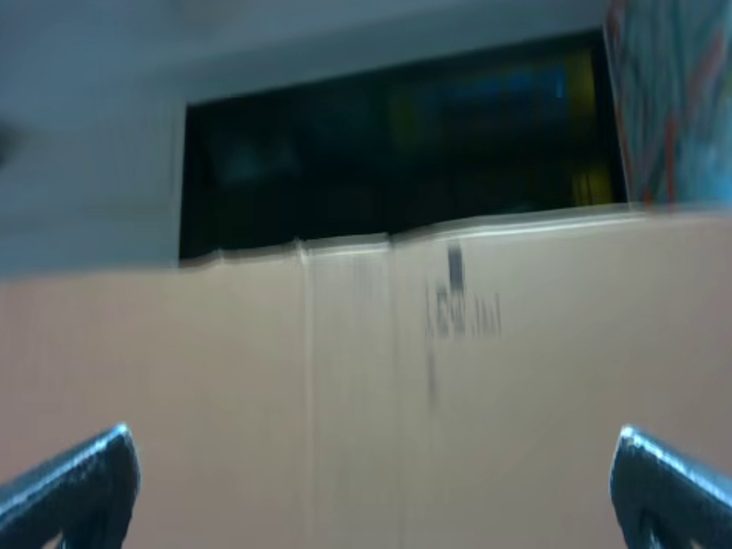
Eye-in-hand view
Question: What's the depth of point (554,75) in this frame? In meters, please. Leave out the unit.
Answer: 2.401

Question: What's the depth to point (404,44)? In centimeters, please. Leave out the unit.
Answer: 253.0

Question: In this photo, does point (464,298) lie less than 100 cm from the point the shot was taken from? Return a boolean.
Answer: True

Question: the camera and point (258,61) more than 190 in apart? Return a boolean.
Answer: False

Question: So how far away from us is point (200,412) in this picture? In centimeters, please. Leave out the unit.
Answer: 79.9

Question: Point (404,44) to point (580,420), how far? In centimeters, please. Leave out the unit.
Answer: 234.0

